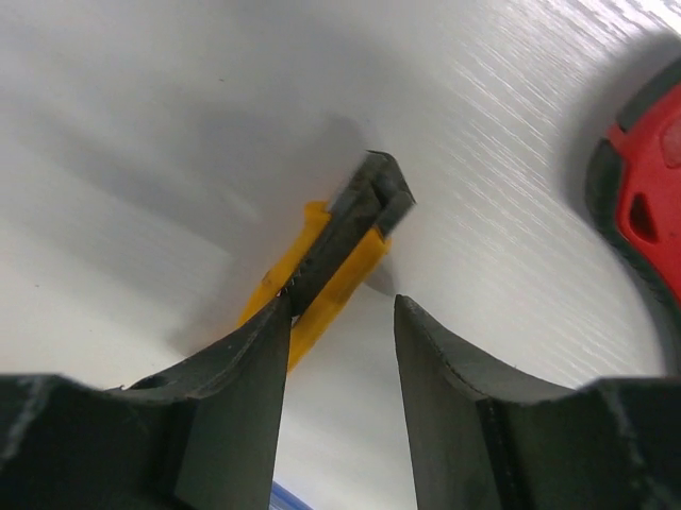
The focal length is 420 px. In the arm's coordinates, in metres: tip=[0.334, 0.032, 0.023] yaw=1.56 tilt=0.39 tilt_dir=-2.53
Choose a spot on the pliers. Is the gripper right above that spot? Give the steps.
Pliers: at (342, 243)
Spot straight below the gripper: (341, 305)
Gap right in the picture: about 0.003 m
Gap up in the picture: about 0.030 m
Picture right, in the arm's axes = (cos(yaw), sin(yaw)) = (cos(1.56), sin(1.56)) = (0.011, 1.000)
Picture up, in the arm's axes = (-sin(yaw), cos(yaw)) = (-1.000, 0.011)
Move = gap right * picture right + gap up * picture up = 0.003 * (0.011, 1.000) + 0.030 * (-1.000, 0.011) = (-0.030, 0.003) m
Target = tip + move = (0.334, 0.032) + (-0.030, 0.003) = (0.304, 0.035) m
Length of the move = sqrt((-0.030)^2 + 0.003^2) = 0.030 m
Lined up (within 0.02 m)? 0.030 >= 0.02, so no
